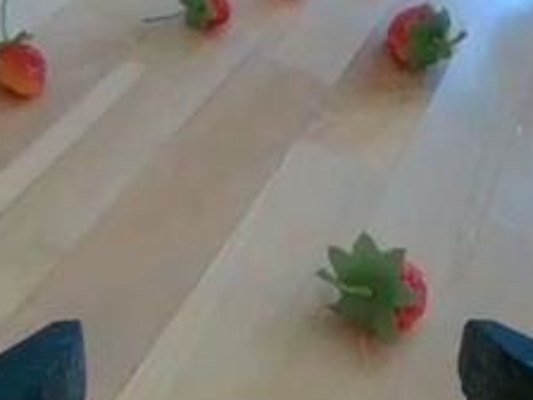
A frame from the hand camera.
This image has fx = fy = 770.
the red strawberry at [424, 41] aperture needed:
3.4 centimetres
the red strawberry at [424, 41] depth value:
41.5 centimetres
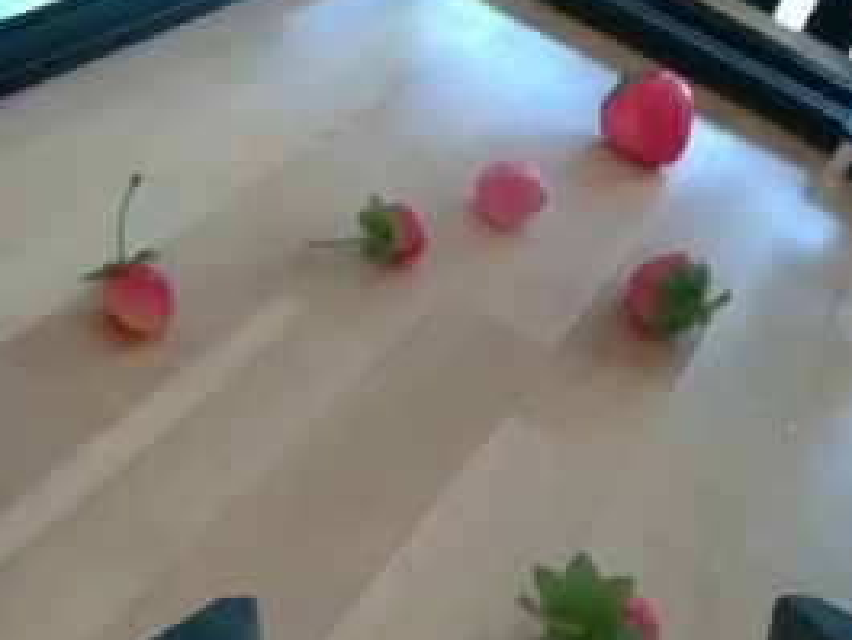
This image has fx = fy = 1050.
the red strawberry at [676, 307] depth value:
42.9 centimetres
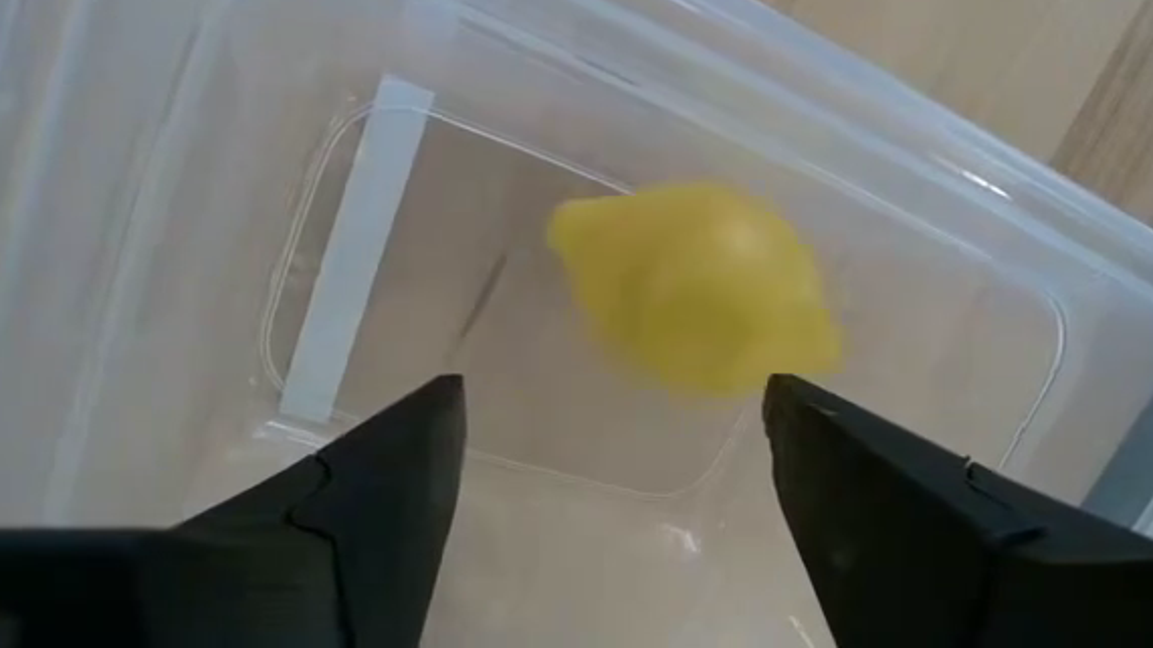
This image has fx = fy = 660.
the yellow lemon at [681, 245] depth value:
15.1 centimetres
